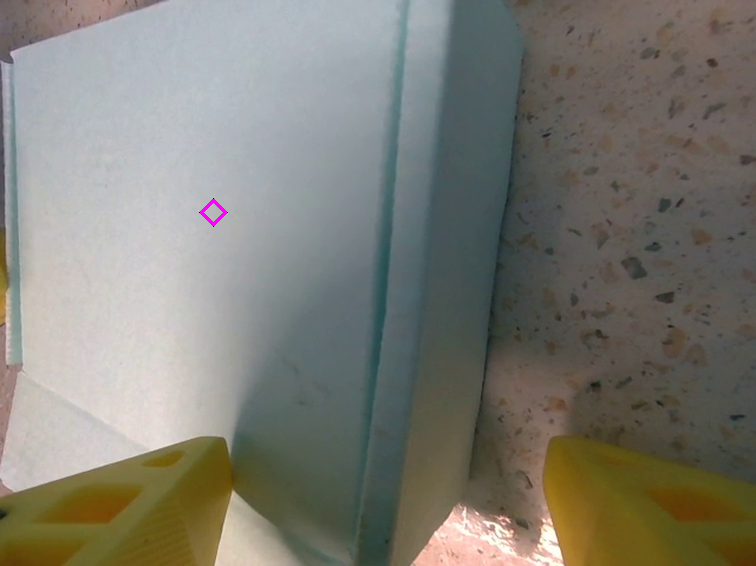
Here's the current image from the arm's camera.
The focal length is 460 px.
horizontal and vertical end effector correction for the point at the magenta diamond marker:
left: 1 in, up: 2 in
